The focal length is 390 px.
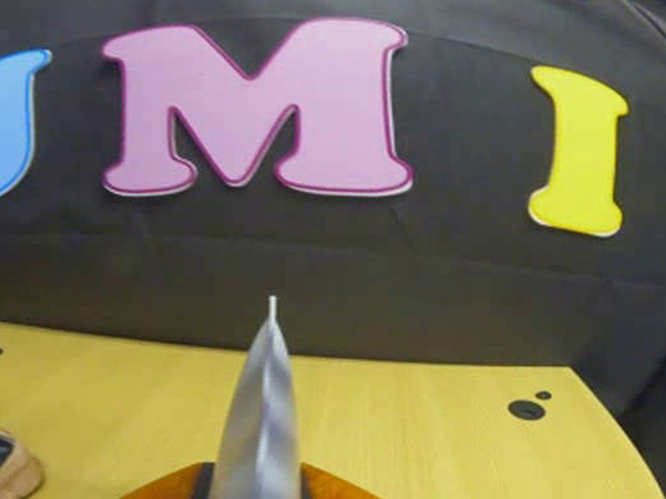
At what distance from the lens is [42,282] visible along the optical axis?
502mm

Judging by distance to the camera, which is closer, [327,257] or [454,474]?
[454,474]

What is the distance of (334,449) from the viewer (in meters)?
0.357

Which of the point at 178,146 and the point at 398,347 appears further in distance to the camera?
the point at 398,347

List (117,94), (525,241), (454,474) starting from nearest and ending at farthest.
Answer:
(454,474) < (117,94) < (525,241)

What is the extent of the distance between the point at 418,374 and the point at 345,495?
0.474 m

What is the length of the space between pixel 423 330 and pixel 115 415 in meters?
0.443

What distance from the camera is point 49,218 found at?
459 millimetres

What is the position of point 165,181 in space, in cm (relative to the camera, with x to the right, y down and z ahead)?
(-20.3, -10.8, 45.6)

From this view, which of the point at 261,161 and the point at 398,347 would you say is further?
the point at 398,347

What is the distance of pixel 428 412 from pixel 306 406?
0.159 meters

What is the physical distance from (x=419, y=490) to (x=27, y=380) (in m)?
0.543

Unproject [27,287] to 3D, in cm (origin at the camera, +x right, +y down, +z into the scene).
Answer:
(-50.9, 4.2, 50.5)

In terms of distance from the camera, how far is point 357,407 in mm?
444

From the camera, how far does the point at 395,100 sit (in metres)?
0.439

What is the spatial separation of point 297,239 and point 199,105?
0.768 ft

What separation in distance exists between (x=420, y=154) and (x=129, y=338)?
0.540 m

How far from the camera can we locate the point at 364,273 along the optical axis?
20.51 inches

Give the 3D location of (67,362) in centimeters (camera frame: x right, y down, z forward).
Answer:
(-39.9, 17.9, 46.2)

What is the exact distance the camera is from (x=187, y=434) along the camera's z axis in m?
0.352

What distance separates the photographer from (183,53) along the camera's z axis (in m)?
0.395

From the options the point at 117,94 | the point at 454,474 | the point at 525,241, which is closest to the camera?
the point at 454,474

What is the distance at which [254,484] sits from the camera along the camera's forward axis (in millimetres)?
82
